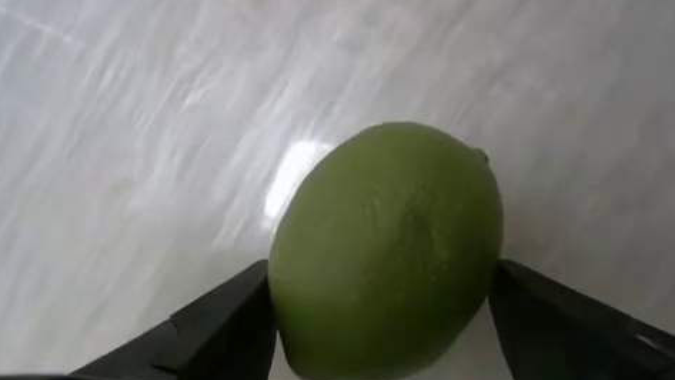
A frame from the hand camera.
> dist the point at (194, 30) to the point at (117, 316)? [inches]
3.5
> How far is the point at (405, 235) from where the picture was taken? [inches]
3.3
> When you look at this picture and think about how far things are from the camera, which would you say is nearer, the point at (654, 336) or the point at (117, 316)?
point at (654, 336)
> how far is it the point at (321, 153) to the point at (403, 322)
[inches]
2.5
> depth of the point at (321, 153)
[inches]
5.3
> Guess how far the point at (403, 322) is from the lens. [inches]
3.3
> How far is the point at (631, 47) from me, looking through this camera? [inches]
5.1
